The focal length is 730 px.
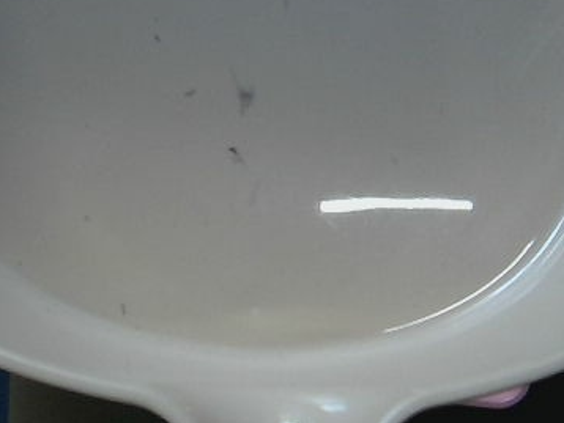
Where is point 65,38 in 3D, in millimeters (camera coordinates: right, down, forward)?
(-61, -49, 205)

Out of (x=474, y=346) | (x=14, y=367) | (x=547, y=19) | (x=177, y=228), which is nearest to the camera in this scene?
(x=14, y=367)

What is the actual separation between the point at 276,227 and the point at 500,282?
6.2 cm

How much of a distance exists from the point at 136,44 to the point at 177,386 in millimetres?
103

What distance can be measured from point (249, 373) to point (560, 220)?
10.1cm

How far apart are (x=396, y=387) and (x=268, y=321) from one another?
4.7 cm

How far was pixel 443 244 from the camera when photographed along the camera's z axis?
8.14 inches

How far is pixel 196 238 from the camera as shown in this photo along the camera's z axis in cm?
20.0

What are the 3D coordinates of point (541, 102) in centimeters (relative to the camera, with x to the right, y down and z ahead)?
(7.4, -3.1, 21.9)

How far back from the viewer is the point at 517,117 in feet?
0.715

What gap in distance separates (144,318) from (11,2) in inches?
3.81

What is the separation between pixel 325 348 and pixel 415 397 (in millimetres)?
37

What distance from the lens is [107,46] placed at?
20.6cm

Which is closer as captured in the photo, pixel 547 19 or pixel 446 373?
pixel 446 373

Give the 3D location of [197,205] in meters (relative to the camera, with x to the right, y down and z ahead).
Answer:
(-0.023, -0.002, 0.202)

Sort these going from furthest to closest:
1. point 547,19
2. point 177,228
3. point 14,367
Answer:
point 547,19 > point 177,228 > point 14,367

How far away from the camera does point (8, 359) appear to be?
147mm

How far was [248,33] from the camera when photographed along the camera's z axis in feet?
0.686

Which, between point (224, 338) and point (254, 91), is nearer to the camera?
point (224, 338)

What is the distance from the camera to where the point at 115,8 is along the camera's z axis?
0.206 m

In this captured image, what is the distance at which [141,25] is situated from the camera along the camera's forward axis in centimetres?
20.6

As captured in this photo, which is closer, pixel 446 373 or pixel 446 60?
pixel 446 373

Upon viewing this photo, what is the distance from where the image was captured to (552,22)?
0.221 meters
